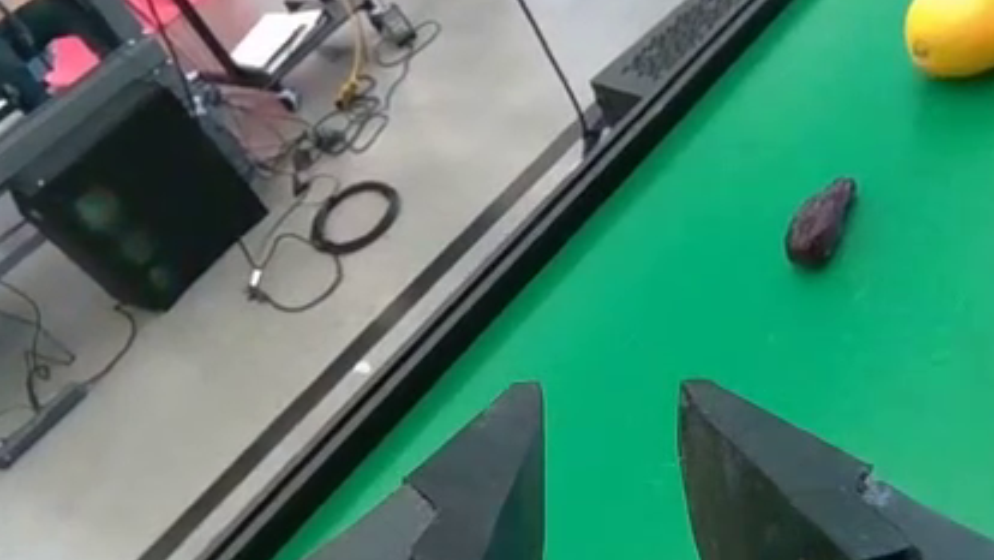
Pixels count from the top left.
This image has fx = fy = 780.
What distance along the pointing axis separates the jaws from the yellow-orange fruit at (978, 8) in millimeters? Answer in JSON.
Answer:
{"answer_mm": 312}
From the jaws, how far left or right is the yellow-orange fruit at (978, 8) in millimeters? Answer in JSON. Use signs: + is right.
Answer:
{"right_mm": 209}
